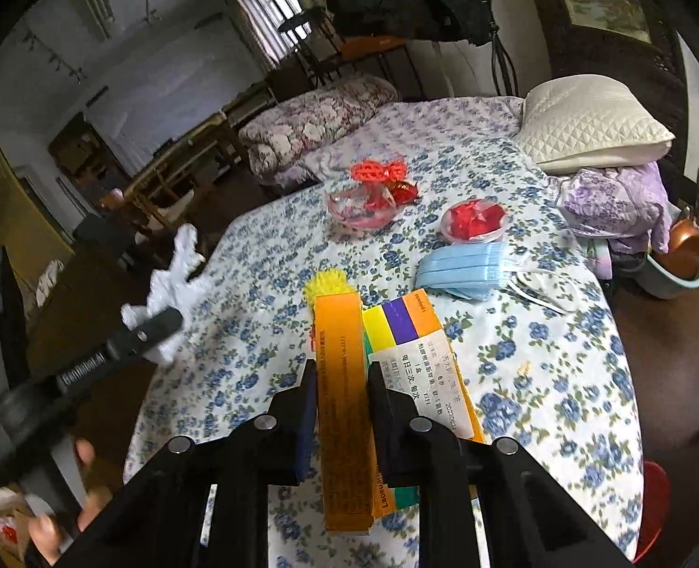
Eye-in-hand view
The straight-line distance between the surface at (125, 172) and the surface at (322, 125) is 267.1 centimetres.
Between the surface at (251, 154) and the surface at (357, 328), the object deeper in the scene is the surface at (251, 154).
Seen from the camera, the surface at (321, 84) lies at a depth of 186.7 centimetres.
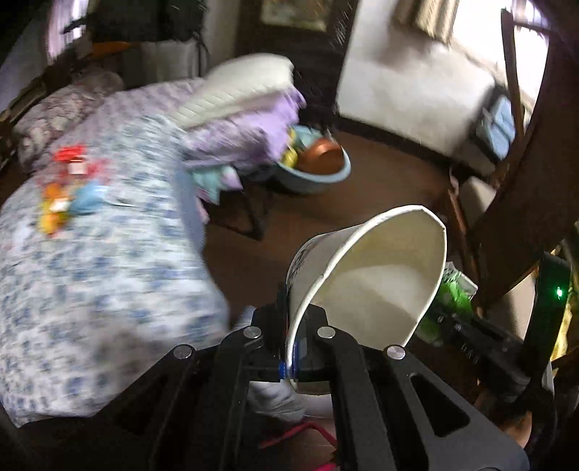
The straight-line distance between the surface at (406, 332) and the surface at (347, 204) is 92.4 centimetres.
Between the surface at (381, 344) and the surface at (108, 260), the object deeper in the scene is the surface at (108, 260).
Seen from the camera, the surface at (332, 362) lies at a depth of 6.3 centimetres.
